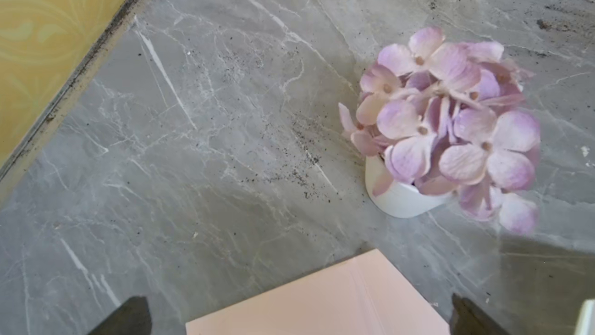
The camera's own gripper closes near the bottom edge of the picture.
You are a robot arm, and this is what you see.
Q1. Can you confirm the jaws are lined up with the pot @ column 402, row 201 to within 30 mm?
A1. no

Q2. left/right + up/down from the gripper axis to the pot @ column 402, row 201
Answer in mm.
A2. right by 70 mm, down by 34 mm

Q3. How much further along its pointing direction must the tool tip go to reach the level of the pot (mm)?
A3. ~97 mm

